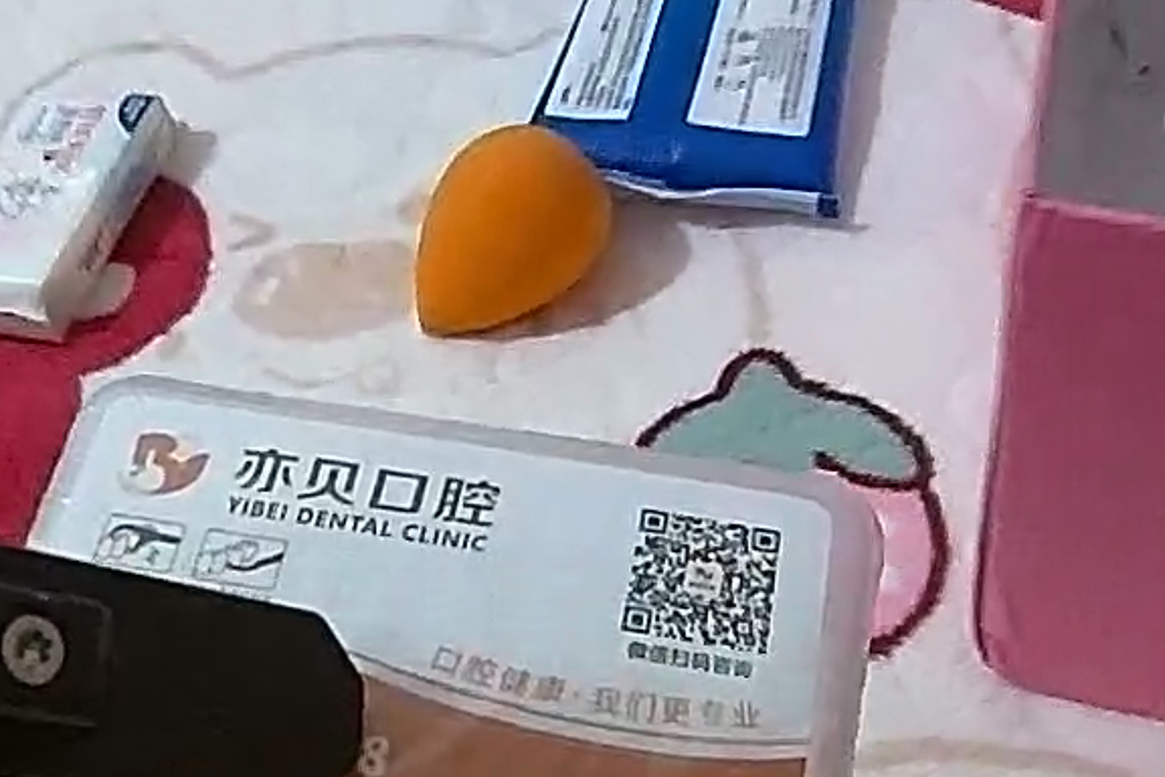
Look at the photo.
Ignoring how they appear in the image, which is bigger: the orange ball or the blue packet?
blue packet
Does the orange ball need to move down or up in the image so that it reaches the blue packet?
up
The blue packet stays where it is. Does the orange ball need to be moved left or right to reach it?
right
